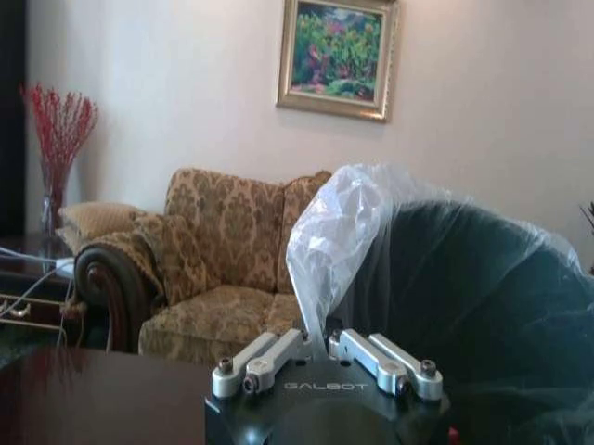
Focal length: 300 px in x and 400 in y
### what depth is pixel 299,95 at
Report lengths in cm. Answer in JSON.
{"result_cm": 215.9}

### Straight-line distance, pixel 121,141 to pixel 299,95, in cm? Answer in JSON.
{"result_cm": 131.7}

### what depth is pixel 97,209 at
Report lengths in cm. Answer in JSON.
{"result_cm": 180.4}

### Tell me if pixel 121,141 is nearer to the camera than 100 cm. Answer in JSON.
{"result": false}

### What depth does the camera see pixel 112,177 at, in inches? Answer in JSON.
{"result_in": 86.6}

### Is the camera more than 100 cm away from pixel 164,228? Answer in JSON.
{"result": true}

